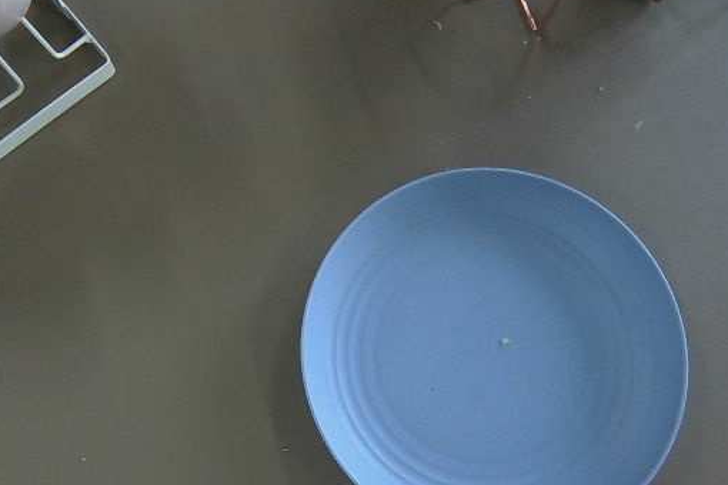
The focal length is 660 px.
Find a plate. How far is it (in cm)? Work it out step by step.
Location: (496, 347)
Endpoints: (301, 359), (687, 359)
Size in the image = 687 − 301 = 386 px
Real size ≈ 22.6 cm
Depth = focal length × real size / size in the image = 660 × 22.6 / 386 = 38.6 cm
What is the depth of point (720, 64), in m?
0.450
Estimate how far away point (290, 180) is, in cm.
44.1
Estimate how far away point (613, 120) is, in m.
0.445
